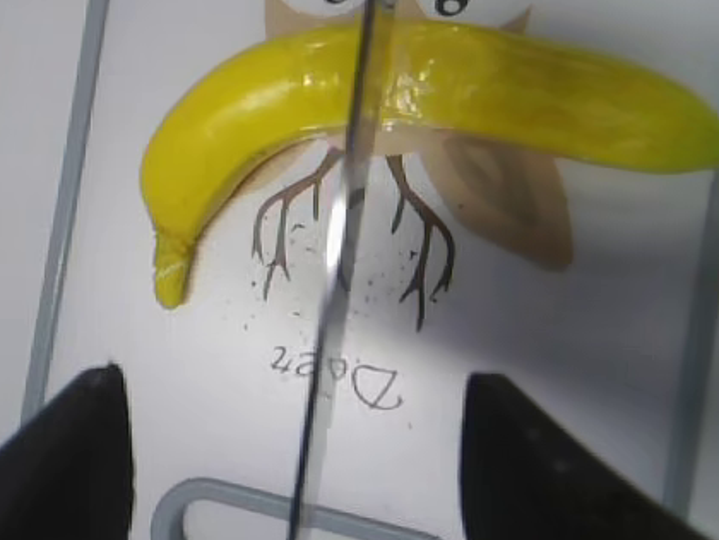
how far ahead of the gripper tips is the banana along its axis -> 0.129 m
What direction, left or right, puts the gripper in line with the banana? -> right
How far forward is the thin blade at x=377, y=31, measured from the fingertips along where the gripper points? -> 0.147 m
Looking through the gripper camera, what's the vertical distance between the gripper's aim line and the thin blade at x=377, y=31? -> 0.036 m up
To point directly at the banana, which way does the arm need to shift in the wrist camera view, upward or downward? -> up
